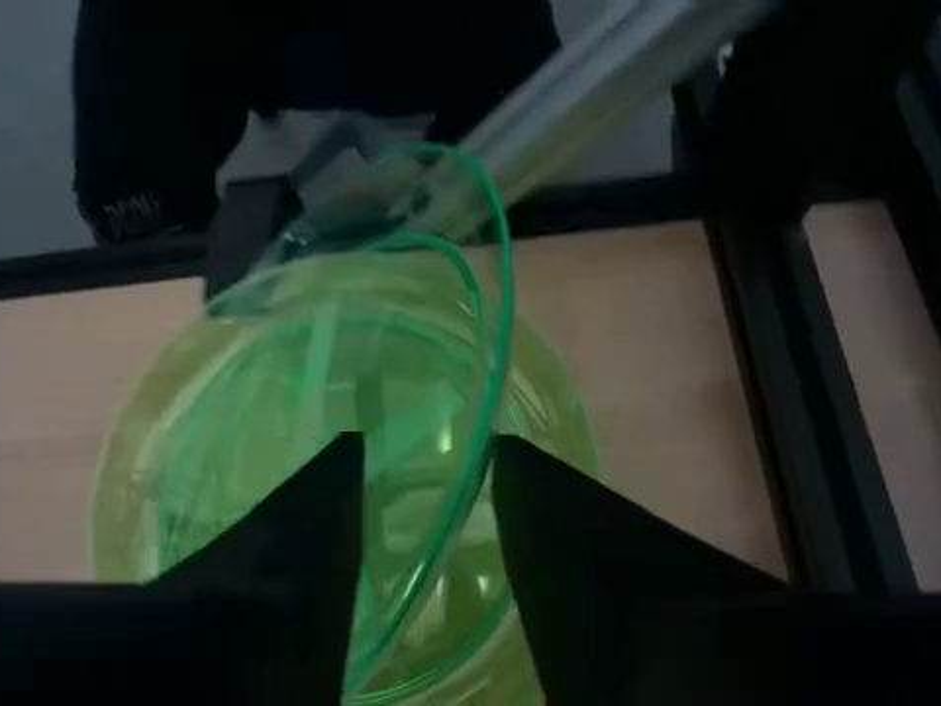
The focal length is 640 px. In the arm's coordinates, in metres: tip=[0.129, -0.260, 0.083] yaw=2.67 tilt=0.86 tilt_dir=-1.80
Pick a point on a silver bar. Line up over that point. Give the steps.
Silver bar: pixel (594, 79)
Going straight down, the gripper lands at: (501, 558)
Offset right in the picture: about 0.041 m
Offset up in the picture: about 0.100 m
Picture right, in the arm's axes = (cos(yaw), sin(yaw)) = (cos(2.67), sin(2.67)) = (-0.891, 0.454)
Picture up, in the arm's axes = (-sin(yaw), cos(yaw)) = (-0.454, -0.891)
Move = offset right * picture right + offset up * picture up = 0.041 * (-0.891, 0.454) + 0.100 * (-0.454, -0.891) = (-0.082, -0.070) m
Target = tip + move = (0.129, -0.260) + (-0.082, -0.070) = (0.047, -0.330) m
Length of the move = sqrt((-0.082)^2 + (-0.070)^2) = 0.108 m
Already lined up (within 0.02 m)? 0.108 >= 0.02, so no
